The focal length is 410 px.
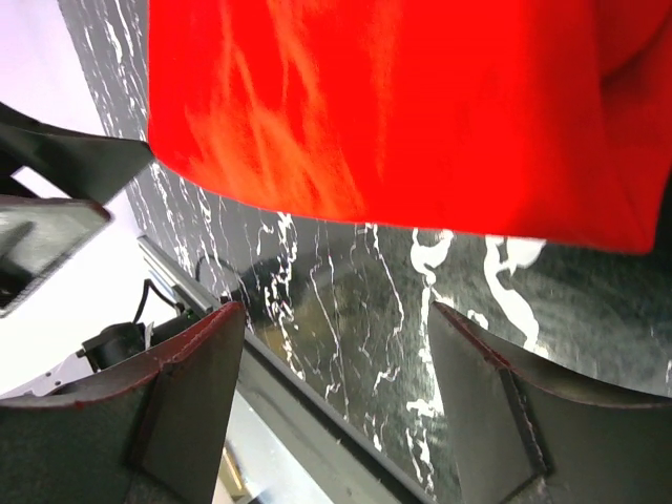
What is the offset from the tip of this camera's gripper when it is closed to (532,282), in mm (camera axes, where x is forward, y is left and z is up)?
(0, -72, 10)

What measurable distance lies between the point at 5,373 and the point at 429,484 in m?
0.825

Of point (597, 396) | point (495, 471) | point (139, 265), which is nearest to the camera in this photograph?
point (597, 396)

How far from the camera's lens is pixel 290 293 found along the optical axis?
32.4cm

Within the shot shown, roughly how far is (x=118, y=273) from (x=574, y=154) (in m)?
0.866

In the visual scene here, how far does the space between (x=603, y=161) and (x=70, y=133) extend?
0.950ft

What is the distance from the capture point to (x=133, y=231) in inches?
31.29

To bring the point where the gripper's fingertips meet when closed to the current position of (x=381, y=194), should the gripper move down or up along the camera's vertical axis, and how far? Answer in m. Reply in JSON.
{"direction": "up", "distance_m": 0.040}

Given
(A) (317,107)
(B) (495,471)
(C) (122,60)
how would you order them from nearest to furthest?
1. (B) (495,471)
2. (A) (317,107)
3. (C) (122,60)

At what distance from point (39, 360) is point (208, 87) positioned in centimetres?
81.2

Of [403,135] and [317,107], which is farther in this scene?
[317,107]

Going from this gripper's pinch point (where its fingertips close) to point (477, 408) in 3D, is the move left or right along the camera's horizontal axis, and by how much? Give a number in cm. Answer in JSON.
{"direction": "right", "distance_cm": 3.4}

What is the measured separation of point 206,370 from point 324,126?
0.091 metres

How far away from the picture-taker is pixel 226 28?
0.179 metres

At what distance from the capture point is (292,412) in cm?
43.2

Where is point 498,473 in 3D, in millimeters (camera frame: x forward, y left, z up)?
(85, -33, -45)

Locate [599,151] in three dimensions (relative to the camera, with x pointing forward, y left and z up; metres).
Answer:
(0.094, -0.059, 0.024)

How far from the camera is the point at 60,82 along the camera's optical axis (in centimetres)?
63.7

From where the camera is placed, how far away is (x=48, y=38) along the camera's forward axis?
0.611m

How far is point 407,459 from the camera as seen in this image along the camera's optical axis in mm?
276

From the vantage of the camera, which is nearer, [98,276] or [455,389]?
[455,389]

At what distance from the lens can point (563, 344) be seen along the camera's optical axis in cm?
14.9

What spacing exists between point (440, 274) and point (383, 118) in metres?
0.085

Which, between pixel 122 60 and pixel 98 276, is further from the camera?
pixel 98 276

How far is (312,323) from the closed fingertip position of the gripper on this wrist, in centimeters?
16.7

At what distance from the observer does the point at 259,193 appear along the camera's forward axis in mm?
207

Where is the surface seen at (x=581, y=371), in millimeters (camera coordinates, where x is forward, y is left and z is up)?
(147, -87, -41)
